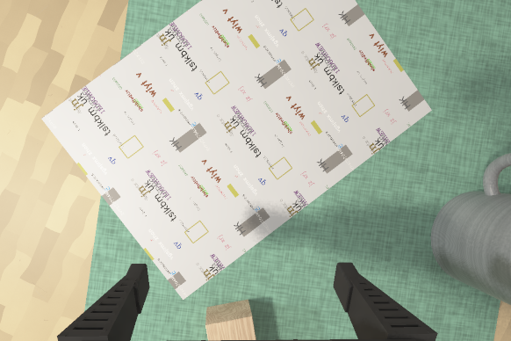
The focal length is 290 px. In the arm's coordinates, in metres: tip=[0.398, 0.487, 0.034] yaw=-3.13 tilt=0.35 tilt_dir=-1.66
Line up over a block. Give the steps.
Block: pixel (230, 322)
Going straight down, the gripper lands at: (231, 232)
Offset right in the image ≈ -0.003 m
Offset up in the image ≈ -0.068 m
Image right, in the arm's axes = (cos(yaw), sin(yaw)) = (cos(-3.13), sin(-3.13)) = (-1.000, -0.012)
Image up, in the arm's axes = (-sin(yaw), cos(yaw)) = (0.012, -1.000)
Move = offset right · image right + offset up · image up = -0.003 · (-1.000, -0.012) + (-0.068) · (0.012, -1.000) = (0.002, 0.068) m
Target = tip + move = (0.398, 0.487) + (0.002, 0.068) = (0.400, 0.555) m
Distance to move = √(0.002² + 0.068²) = 0.068 m
Lined up before the move (within 0.02 m)? 0.068 ≥ 0.02, so no
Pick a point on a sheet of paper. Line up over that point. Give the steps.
Sheet of paper: pixel (237, 116)
Going straight down, the gripper lands at: (231, 232)
Offset right in the image ≈ 0.005 m
Offset up in the image ≈ 0.108 m
Image right, in the arm's axes = (cos(yaw), sin(yaw)) = (cos(-3.13), sin(-3.13)) = (-1.000, -0.012)
Image up, in the arm's axes = (-sin(yaw), cos(yaw)) = (0.012, -1.000)
Move = offset right · image right + offset up · image up = 0.005 · (-1.000, -0.012) + 0.108 · (0.012, -1.000) = (-0.004, -0.108) m
Target = tip + move = (0.398, 0.487) + (-0.004, -0.108) = (0.394, 0.379) m
Distance to move = √((-0.004)² + (-0.108)²) = 0.108 m
Lined up before the move (within 0.02 m)? 0.108 ≥ 0.02, so no
